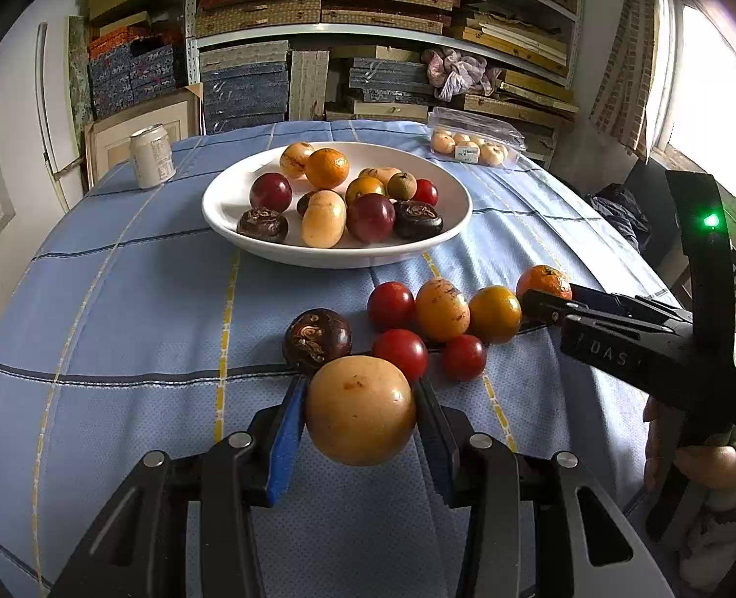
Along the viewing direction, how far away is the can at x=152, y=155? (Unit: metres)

Approx. 0.300 metres.

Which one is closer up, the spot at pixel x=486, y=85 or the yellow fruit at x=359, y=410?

The yellow fruit at x=359, y=410.

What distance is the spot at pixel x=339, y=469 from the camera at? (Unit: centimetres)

Approx. 12.9 centimetres.

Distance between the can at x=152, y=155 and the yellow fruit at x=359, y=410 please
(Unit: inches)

Approx. 16.9 inches.

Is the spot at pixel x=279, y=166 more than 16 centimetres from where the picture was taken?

Yes.

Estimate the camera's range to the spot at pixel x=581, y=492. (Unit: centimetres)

Approx. 5.0 centimetres.

